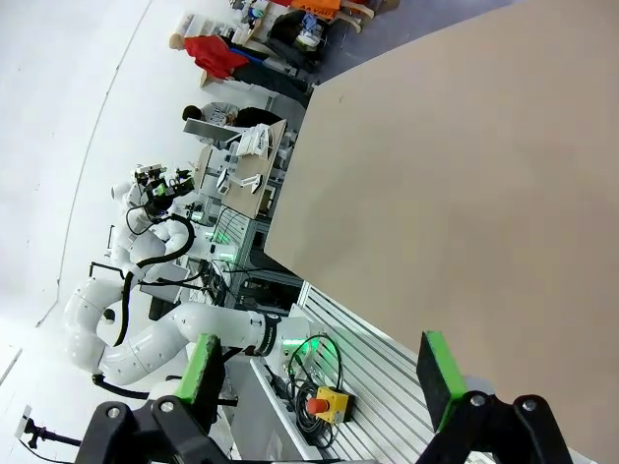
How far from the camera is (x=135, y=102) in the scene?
10.569ft

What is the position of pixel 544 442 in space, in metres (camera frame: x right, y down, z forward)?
(0.062, 0.055, 0.067)

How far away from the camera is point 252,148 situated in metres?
2.262

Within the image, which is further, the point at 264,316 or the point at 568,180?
the point at 264,316

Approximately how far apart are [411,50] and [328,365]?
0.822 meters

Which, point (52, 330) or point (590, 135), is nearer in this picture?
point (590, 135)

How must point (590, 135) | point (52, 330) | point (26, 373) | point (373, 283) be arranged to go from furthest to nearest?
point (52, 330) > point (26, 373) > point (373, 283) > point (590, 135)

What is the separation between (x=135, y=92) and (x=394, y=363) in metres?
3.619

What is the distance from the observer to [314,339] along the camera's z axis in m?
1.005

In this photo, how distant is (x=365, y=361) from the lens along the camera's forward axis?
31.73 inches

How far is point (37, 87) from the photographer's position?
2728 mm

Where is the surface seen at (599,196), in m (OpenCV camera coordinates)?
(0.312, -0.040, 0.292)

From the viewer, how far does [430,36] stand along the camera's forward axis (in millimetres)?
641

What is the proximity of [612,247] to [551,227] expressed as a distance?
0.084 metres

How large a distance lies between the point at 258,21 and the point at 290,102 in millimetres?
1013

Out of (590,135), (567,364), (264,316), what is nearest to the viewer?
(567,364)

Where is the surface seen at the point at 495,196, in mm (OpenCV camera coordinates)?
(248, -49, 430)

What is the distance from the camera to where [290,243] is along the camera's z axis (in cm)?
100.0

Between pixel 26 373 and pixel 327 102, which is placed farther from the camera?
pixel 26 373

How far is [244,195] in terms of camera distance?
7.330 feet

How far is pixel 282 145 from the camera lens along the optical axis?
2.045 m

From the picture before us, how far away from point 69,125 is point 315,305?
341.5 cm

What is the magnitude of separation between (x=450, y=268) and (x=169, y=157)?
11.654ft
